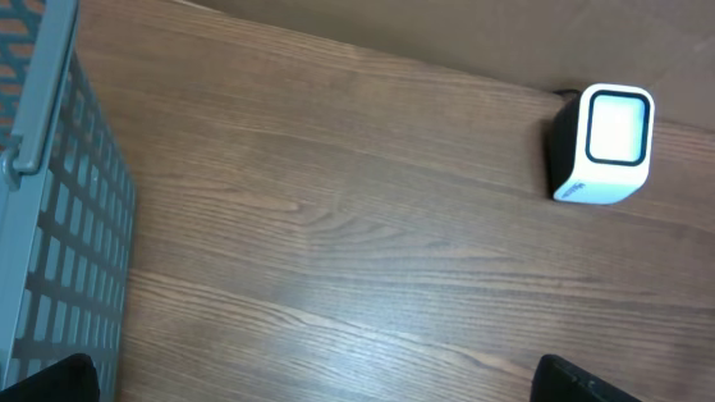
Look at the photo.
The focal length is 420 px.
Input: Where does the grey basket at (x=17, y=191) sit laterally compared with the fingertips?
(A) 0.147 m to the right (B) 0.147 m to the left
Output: (B)
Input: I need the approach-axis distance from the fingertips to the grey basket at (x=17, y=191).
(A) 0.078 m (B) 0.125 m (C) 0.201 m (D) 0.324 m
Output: (B)
